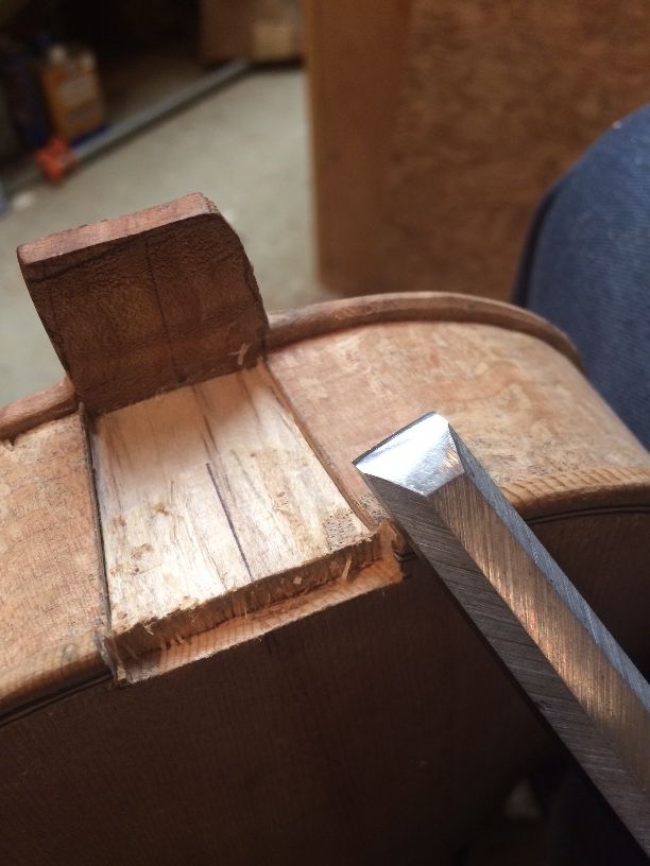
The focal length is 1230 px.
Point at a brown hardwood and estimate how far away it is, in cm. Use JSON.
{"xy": [146, 301], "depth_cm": 18.1}
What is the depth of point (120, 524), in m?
0.176
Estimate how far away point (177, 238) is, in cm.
17.7
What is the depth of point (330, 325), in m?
0.199
